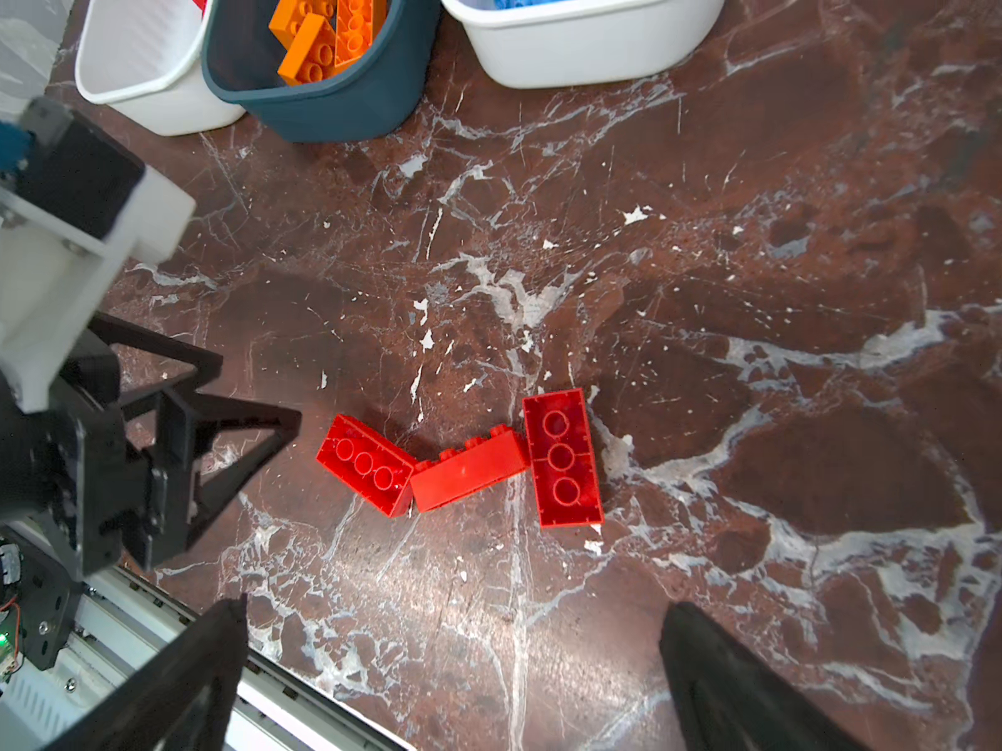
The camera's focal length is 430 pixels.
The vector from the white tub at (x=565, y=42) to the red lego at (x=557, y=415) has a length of 19 centimetres.
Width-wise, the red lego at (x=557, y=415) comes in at 3 centimetres.
